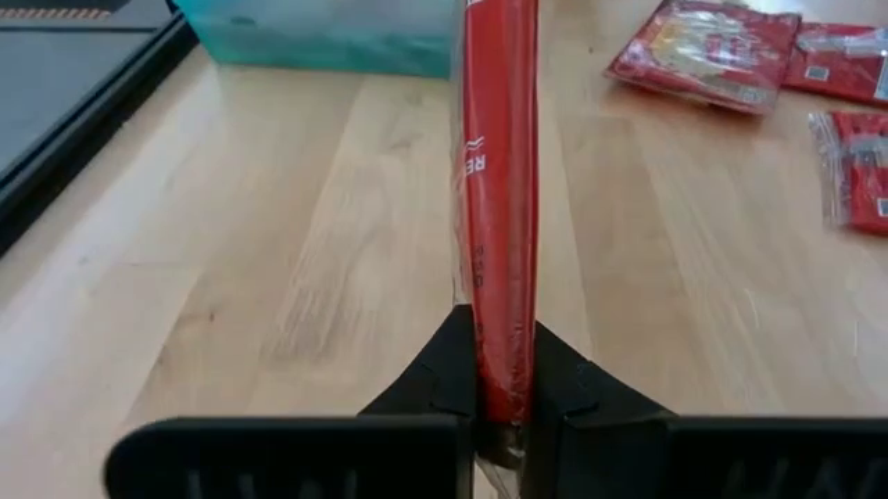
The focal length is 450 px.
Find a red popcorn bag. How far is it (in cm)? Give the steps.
Position in the image: (708, 53)
Edge pixels: (639, 31), (785, 66)
Size in pixels = √((785 − 639)² + (66 − 31)²) = 150 px
Actual size ≈ 10.2 cm
Distance from the camera = focal length × actual size / size in pixels = 450 × 10.2 / 150 = 30.6 cm
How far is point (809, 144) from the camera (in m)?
0.27
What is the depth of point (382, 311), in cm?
20.5
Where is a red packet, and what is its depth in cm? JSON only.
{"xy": [849, 132], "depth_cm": 26.2}
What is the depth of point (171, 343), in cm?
19.7
